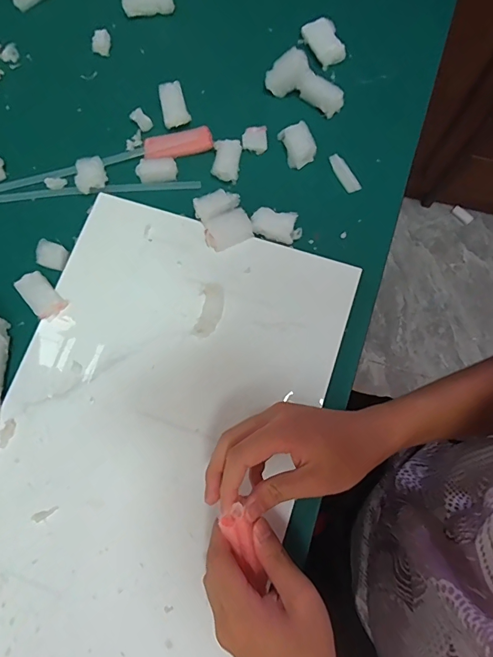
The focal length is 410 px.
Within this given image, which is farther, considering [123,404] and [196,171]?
[196,171]

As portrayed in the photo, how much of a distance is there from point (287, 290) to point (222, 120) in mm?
216

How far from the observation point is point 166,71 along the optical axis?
1.627 feet

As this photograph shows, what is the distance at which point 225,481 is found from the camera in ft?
0.972

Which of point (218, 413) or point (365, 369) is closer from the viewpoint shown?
point (218, 413)

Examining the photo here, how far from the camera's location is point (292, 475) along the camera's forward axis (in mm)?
301

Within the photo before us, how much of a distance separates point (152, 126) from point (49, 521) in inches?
16.96

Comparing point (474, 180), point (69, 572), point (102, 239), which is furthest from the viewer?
point (474, 180)

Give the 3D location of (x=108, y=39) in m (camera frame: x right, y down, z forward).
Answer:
(-0.167, -0.350, 0.496)

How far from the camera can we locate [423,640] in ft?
1.024

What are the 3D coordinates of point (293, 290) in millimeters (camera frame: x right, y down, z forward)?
(48, -39, 427)

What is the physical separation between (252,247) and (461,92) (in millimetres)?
799

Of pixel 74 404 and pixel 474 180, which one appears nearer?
pixel 74 404

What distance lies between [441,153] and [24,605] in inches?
47.44

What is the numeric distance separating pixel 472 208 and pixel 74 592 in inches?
51.26

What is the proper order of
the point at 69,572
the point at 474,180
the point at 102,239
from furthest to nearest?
the point at 474,180, the point at 102,239, the point at 69,572

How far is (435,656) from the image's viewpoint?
11.56 inches

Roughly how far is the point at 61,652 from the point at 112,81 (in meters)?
0.596

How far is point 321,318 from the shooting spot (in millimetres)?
423

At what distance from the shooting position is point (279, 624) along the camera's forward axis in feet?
0.896

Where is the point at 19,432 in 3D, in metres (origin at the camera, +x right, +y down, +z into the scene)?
(-0.218, 0.100, 0.394)

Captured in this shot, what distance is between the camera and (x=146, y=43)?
504 mm

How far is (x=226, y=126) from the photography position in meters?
0.465
